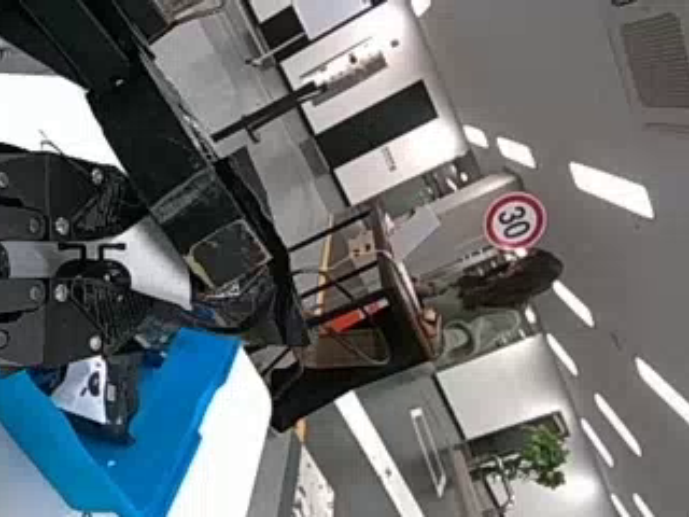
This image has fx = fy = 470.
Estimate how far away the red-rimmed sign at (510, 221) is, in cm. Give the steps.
Real size ≈ 40.7 cm
Edge pixels: (485, 221), (545, 221)
Size in pixels = 545 - 485 = 60 px
Distance from the camera = focal length · real size / size in pixels = 470 · 40.7 / 60 = 318.8 cm
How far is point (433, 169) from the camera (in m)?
7.016
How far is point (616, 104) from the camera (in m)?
3.180
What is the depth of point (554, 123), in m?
4.171
